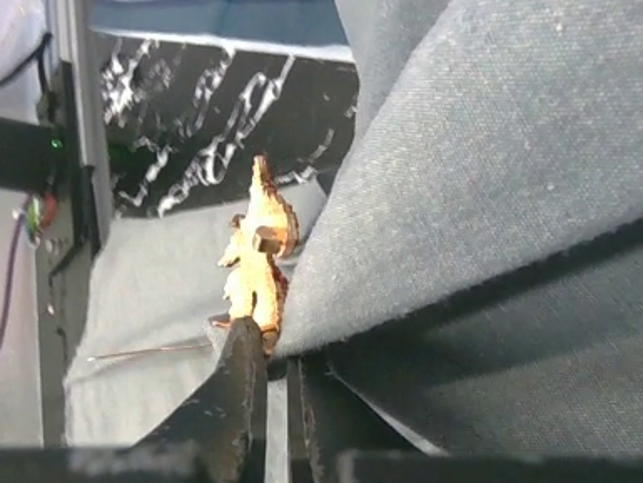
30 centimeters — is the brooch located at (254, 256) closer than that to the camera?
Yes

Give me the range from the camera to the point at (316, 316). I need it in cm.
Somewhere near 12.4 centimeters.

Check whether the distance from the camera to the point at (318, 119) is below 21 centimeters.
No

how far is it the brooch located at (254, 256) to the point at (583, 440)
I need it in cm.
It comes to 8.8 centimeters.

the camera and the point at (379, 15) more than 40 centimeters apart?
No

